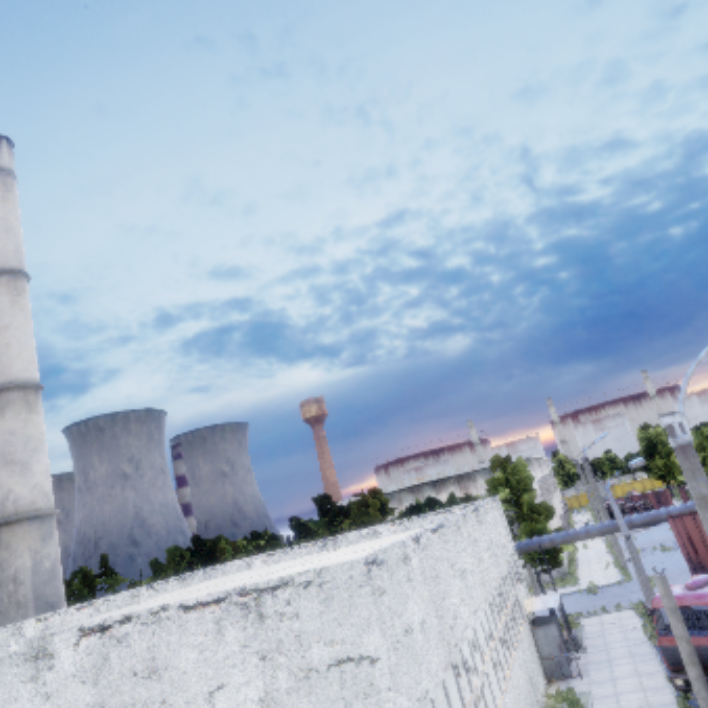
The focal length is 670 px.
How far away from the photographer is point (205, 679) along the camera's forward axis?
13179 mm

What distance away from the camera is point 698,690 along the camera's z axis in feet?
75.4

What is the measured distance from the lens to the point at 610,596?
1863 inches

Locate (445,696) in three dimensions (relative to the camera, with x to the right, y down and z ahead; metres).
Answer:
(1.92, 7.33, 15.59)

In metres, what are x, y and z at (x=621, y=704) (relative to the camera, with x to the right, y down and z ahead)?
(9.84, 12.87, 27.15)

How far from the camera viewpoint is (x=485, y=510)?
30661 millimetres

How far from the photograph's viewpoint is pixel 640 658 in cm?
3220

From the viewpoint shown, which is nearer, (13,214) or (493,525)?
(493,525)

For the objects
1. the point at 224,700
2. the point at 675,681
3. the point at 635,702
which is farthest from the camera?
the point at 635,702

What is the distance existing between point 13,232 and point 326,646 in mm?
30549

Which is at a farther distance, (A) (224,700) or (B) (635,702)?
(B) (635,702)

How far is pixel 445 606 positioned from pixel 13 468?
22477mm

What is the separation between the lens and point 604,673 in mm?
31380

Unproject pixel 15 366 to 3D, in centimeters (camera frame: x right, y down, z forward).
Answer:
(-1676, 51, 3236)

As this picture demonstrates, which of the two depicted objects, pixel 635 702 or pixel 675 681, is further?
pixel 635 702

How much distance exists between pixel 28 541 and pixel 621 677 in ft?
86.0

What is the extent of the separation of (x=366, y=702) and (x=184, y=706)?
11.7ft

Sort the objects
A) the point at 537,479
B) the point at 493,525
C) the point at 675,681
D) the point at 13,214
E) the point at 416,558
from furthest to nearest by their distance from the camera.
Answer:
the point at 537,479 > the point at 13,214 > the point at 493,525 > the point at 675,681 > the point at 416,558

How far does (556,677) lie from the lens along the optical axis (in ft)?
104

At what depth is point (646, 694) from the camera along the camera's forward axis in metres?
27.6

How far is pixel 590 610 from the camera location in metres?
44.5

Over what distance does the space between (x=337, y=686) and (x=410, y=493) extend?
49.8 metres

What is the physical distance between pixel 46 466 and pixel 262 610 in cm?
2325
